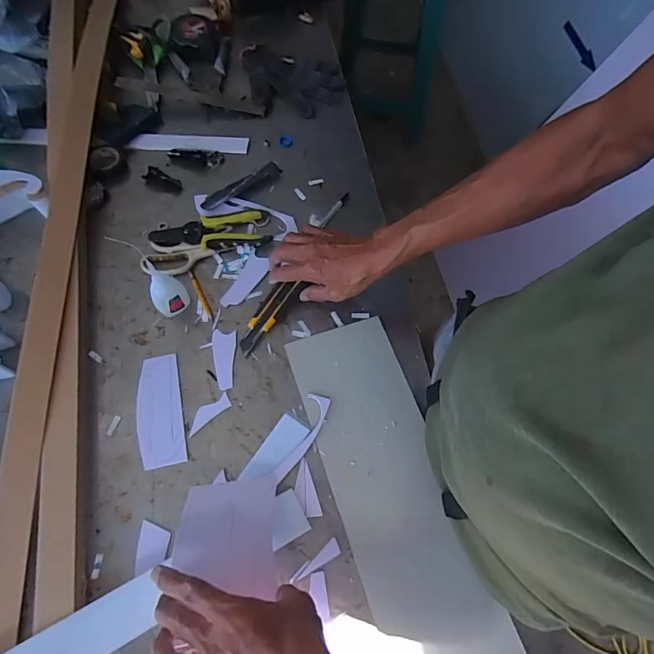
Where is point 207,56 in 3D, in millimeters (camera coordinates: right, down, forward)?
(-221, -500, 783)

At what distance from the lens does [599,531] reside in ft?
0.845

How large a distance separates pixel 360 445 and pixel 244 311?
0.792 feet

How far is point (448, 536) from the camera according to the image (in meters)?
0.497

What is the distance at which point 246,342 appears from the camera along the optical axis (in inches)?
22.25

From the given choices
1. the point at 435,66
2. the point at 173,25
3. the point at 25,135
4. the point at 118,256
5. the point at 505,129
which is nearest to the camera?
the point at 118,256

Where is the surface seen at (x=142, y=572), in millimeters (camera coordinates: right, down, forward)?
(-199, 265, 457)

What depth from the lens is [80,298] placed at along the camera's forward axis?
0.583m

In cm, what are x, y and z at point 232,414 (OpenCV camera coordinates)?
(-11.9, 11.1, 53.6)

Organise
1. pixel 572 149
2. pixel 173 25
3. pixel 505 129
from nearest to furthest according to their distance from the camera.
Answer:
1. pixel 572 149
2. pixel 173 25
3. pixel 505 129

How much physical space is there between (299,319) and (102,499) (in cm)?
32.3

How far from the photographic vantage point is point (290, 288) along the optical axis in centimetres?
58.3

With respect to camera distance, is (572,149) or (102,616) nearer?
(572,149)

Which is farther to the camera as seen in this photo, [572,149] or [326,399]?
[326,399]

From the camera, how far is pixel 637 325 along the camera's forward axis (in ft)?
0.796

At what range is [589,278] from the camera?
1.006 ft

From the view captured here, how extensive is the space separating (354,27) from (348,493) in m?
1.692

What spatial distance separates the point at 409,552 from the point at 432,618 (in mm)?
66

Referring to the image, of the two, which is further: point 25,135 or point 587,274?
point 25,135

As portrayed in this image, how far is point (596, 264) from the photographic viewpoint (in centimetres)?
30.8

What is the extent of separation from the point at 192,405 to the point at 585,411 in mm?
436

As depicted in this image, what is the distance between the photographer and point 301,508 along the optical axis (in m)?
0.491

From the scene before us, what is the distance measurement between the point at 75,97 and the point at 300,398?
1.985ft
